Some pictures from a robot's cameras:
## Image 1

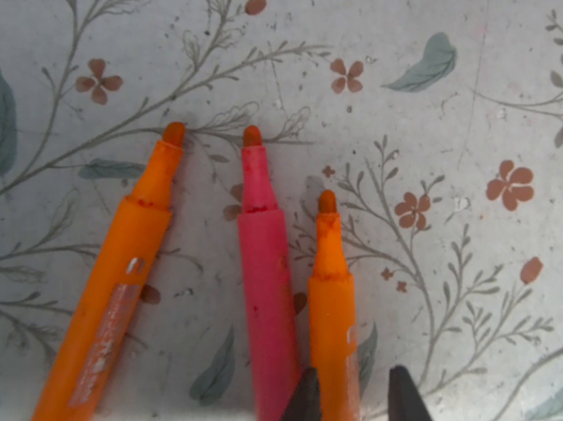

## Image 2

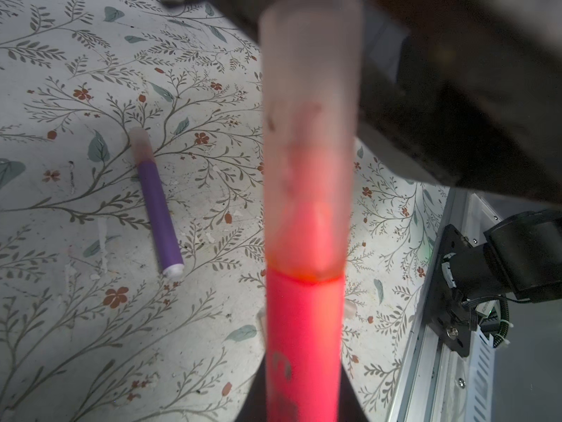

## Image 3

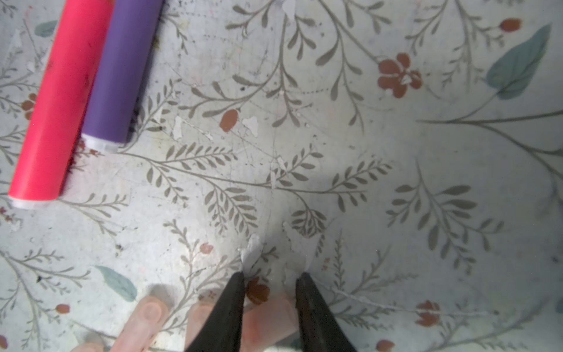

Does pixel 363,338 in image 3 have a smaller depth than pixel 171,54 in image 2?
yes

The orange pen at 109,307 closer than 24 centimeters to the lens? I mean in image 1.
yes

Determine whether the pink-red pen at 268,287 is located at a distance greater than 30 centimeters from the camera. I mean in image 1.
no

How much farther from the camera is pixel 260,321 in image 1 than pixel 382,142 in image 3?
2.2 centimeters

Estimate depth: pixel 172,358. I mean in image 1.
12.9 centimeters

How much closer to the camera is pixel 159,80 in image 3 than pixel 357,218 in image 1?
2.1 centimeters

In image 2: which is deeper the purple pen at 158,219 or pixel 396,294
pixel 396,294

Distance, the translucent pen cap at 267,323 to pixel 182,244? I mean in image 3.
5.7 centimeters

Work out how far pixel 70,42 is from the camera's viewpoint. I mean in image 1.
13.0 centimeters

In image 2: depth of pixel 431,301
29.4 centimeters

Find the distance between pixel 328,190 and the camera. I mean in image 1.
11.8 centimeters

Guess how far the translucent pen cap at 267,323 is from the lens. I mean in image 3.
9.8 centimeters

